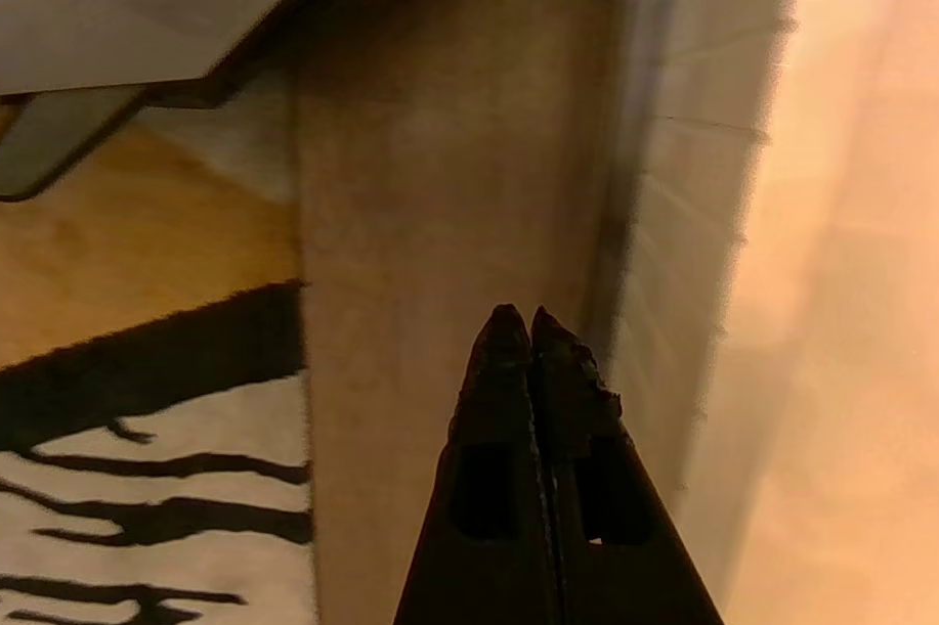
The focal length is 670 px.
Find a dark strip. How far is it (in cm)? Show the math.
Pixel: (186, 466)
Edge pixels: (23, 457), (309, 471)
Apparent size = √((309 − 23)² + (471 − 457)²) = 286 px
Actual size ≈ 29.0 cm
Distance = focal length × actual size ÷ apparent size = 670 × 29.0 ÷ 286 = 67.9 cm
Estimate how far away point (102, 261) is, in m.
0.582
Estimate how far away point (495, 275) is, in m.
0.575
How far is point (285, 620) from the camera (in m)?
0.743
